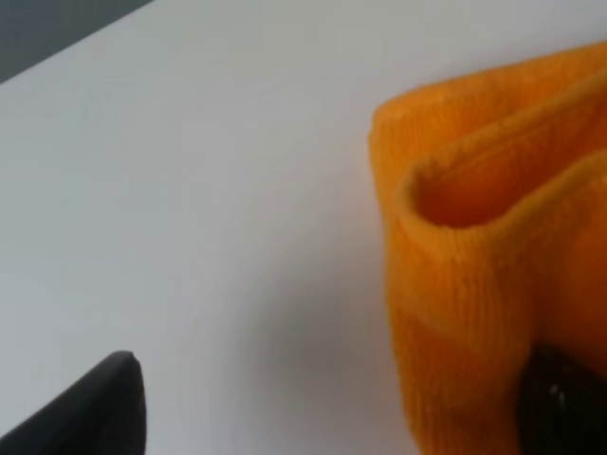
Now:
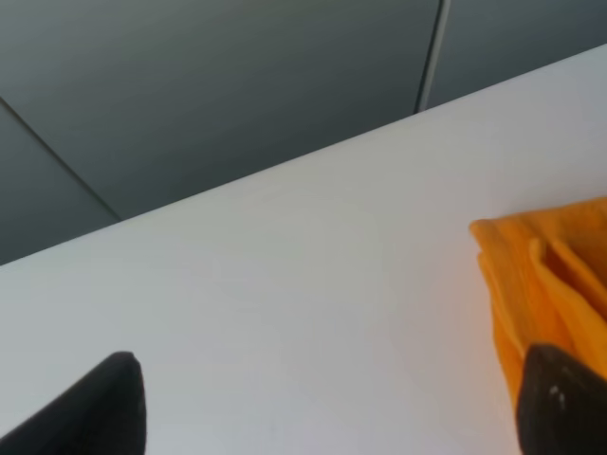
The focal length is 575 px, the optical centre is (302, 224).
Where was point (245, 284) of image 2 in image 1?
out of view
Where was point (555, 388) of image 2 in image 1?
on the gripper
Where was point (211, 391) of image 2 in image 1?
out of view
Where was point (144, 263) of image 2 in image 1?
out of view
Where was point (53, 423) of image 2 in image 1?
on the gripper
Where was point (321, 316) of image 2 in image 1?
out of view
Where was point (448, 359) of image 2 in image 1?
out of view
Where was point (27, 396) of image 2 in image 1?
out of view
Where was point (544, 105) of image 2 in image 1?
out of view
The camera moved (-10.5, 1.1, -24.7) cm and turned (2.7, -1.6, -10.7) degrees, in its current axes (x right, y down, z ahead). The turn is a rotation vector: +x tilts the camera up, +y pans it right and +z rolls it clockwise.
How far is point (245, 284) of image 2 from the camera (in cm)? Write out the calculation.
In image 1: out of view, so can't triangulate
Estimated depth: about 41.2 cm
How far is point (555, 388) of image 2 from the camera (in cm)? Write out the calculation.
In image 1: it moves with the camera, so can't triangulate
Estimated depth: about 9.5 cm
